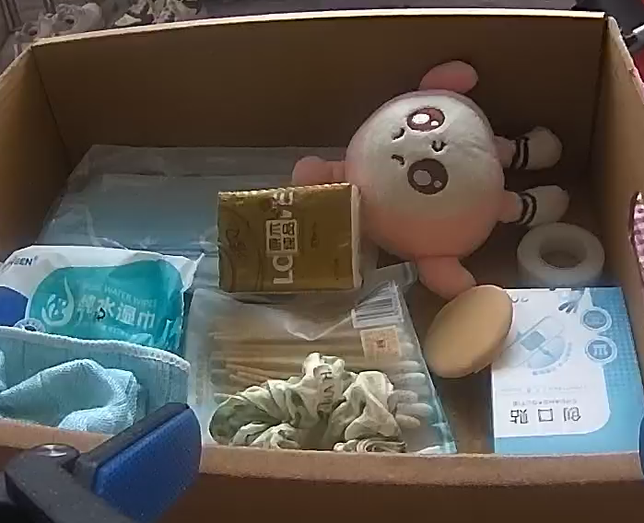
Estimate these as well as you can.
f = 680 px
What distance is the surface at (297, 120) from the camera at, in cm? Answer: 43.3 cm.
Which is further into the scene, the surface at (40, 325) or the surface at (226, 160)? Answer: The surface at (226, 160).
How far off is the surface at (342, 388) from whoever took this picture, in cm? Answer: 29.8 cm.
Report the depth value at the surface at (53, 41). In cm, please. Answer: 41.7 cm.
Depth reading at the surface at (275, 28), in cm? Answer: 39.2 cm.
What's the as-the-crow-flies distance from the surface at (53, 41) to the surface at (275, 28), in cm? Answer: 15.3 cm.
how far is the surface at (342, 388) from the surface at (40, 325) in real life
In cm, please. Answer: 17.0 cm.
